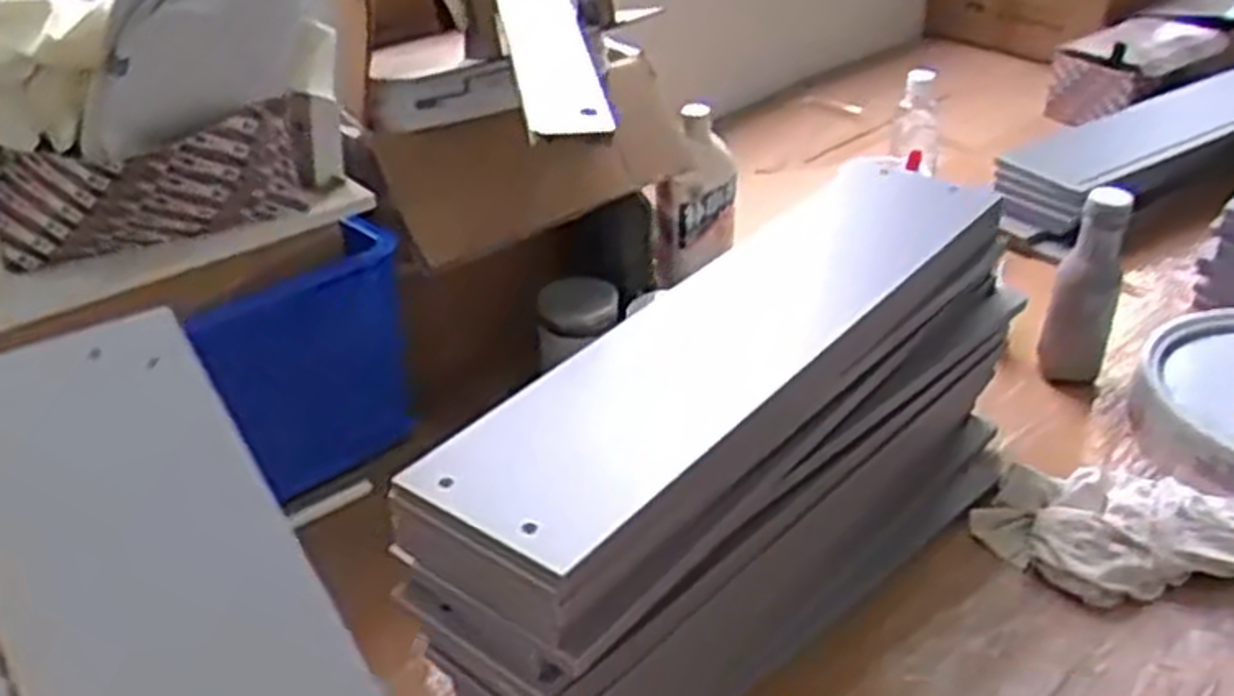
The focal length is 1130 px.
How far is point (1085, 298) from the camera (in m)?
1.178
